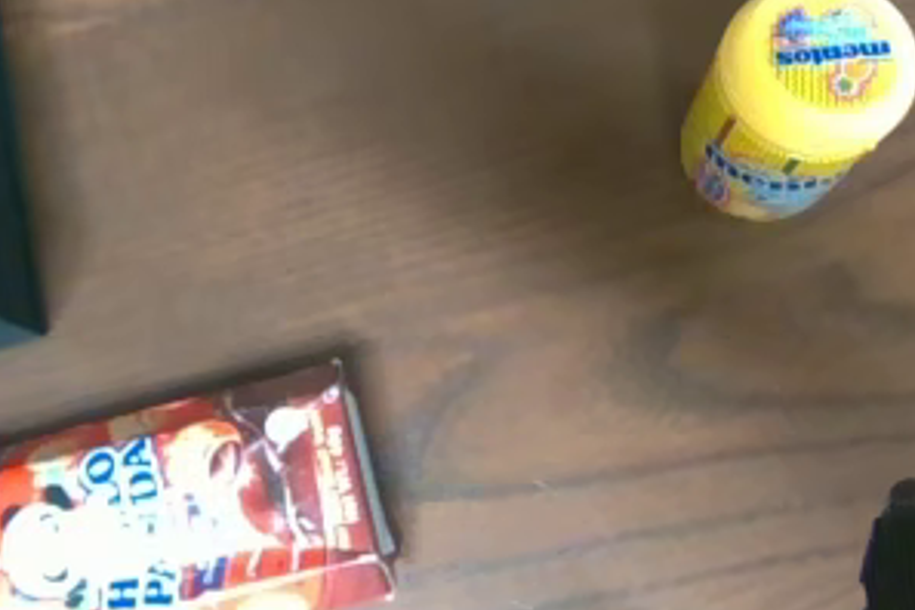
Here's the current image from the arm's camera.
**How wide is the yellow bottle, for grasping purposes (cm)? No need to be exact. Answer in JSON.**
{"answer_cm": 5}

**How long is the yellow bottle (cm)? No need to be exact. Answer in JSON.**
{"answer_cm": 9}

